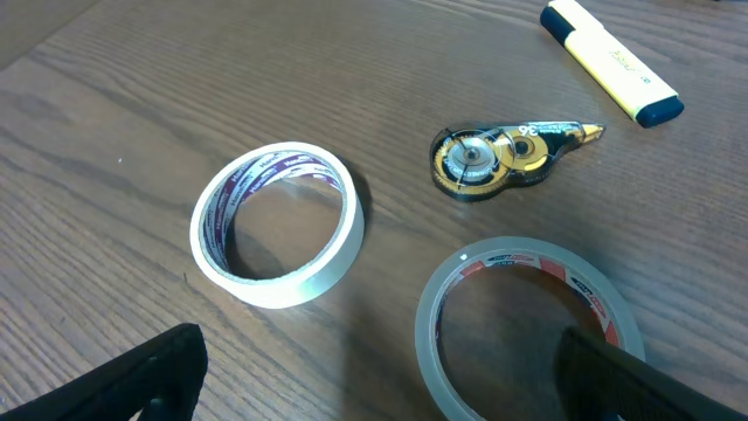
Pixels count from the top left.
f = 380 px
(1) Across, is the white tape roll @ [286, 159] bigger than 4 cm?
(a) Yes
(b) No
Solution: (a)
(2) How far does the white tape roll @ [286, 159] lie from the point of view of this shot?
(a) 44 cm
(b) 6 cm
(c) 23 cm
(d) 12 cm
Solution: (c)
